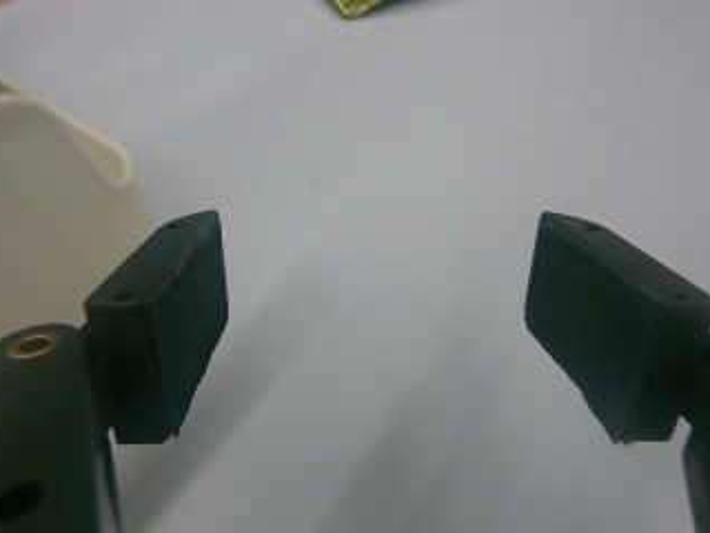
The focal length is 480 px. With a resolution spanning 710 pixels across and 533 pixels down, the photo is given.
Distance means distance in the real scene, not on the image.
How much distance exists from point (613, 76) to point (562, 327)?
203 millimetres

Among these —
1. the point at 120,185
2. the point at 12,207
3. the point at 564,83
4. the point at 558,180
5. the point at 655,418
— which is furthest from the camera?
the point at 564,83

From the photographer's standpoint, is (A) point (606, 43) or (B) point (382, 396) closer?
(B) point (382, 396)

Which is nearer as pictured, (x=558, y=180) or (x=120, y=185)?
(x=120, y=185)

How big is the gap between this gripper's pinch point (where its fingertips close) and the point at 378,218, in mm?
93

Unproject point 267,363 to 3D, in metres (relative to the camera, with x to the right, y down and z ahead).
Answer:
(-0.030, 0.033, 0.164)

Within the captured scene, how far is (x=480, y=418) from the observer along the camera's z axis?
0.148 m

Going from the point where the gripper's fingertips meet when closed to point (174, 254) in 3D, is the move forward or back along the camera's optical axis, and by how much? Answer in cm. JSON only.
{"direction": "back", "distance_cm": 2.0}

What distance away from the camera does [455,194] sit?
20.3 centimetres

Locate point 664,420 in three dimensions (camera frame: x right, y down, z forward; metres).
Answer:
(0.051, 0.026, 0.080)

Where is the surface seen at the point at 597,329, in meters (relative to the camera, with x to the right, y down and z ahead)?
(0.044, 0.011, 0.087)

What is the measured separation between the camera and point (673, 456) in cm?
13.8

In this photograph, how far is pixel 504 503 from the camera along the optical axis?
133 mm

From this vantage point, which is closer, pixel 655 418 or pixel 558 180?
pixel 655 418

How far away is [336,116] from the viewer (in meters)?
0.242

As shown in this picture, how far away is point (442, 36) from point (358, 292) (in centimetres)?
18.1

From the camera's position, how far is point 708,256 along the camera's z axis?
6.97 inches

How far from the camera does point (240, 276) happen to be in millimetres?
187

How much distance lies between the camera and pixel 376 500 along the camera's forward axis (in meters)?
0.136

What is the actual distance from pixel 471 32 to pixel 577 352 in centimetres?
24.3

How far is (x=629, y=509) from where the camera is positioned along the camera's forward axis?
0.426ft

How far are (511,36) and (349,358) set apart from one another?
217 mm

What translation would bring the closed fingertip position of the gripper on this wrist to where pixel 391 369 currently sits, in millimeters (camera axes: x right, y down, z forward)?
(9, 39, 52)

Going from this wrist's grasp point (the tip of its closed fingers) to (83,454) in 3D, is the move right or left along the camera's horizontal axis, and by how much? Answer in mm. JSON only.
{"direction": "left", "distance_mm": 34}

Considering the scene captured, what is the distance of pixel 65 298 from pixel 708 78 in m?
0.297

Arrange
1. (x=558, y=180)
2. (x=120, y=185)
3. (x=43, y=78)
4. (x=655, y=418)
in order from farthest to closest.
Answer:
(x=43, y=78), (x=558, y=180), (x=120, y=185), (x=655, y=418)

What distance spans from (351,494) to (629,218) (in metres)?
0.147
